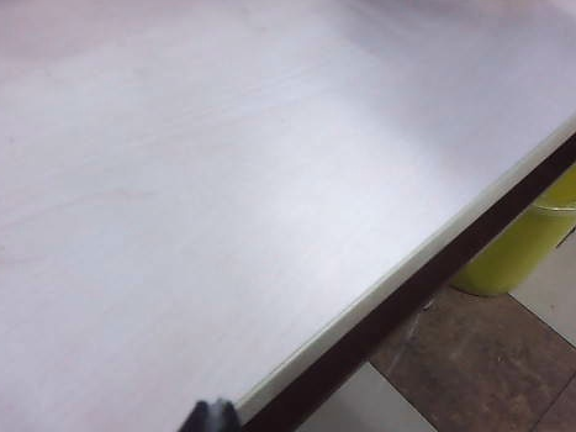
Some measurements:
Input: Work out whether the point at (123, 344) or the point at (375, 22) is the more distant one. Answer in a sentence.
Output: My answer is the point at (375, 22).
Input: Please verify whether the lens is less than 0.1 meters from the point at (496, 114). True or false?
Output: False.
Input: Say which is nearer to the lens: the point at (77, 12) or the point at (42, 356). Answer in a sentence.
Output: The point at (42, 356) is nearer.
Input: How much distance separates the camera from the point at (437, 31)? Roughly is fine. Tell me briefly.
Output: Approximately 0.29 meters.
Input: please estimate depth for the point at (417, 430)
Roughly is fine. Tell me briefly.
Output: About 0.90 meters.
Input: Find the distance between the point at (496, 114) and the point at (77, 12). Roughly is fine. Answer in a sentence.
Output: That's roughly 0.21 meters.
Input: How far is the point at (375, 22) away from the point at (42, 356)? Roughly is fine. Tell me briefly.
Output: Close to 0.22 meters.
